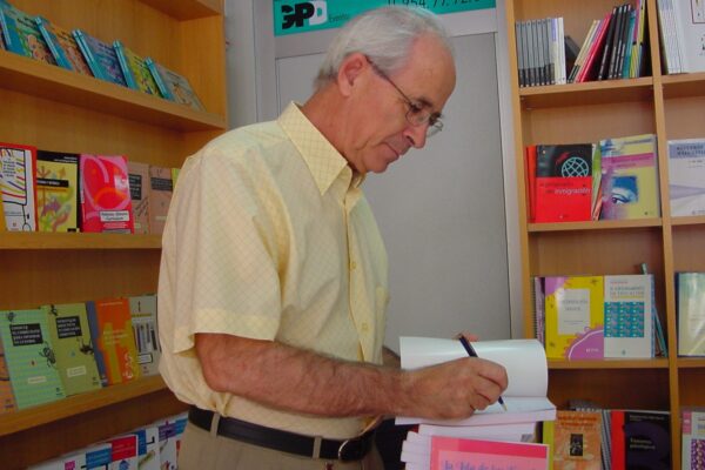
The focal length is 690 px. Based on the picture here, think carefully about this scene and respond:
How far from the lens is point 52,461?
2.03 metres

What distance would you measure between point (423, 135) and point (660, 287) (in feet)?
5.60

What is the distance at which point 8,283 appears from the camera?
210 cm

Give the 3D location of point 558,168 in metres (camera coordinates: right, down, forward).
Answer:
(0.77, -0.25, 2.57)

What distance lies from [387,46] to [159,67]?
166 centimetres

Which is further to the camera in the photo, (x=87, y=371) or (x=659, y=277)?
(x=659, y=277)

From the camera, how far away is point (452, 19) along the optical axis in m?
3.10

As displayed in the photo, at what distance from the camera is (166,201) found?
2604 mm

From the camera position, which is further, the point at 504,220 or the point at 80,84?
the point at 504,220

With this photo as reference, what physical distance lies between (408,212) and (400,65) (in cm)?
185

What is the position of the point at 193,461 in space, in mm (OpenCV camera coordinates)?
(-280, 398, 1209)

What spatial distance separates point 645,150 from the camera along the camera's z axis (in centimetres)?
250

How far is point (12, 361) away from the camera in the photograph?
1913 millimetres

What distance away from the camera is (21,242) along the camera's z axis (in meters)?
1.86

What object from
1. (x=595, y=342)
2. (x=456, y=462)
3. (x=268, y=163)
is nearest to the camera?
(x=456, y=462)

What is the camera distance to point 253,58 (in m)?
3.38

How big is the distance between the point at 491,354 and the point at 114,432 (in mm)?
1808

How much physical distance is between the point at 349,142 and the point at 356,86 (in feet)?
0.36

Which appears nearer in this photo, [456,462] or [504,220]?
[456,462]

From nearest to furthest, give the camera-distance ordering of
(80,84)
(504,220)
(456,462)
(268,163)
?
1. (456,462)
2. (268,163)
3. (80,84)
4. (504,220)

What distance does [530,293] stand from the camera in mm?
2541

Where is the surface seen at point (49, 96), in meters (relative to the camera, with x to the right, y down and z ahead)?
(-0.98, -0.45, 2.23)

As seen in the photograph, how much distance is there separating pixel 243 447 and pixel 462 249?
6.59 feet
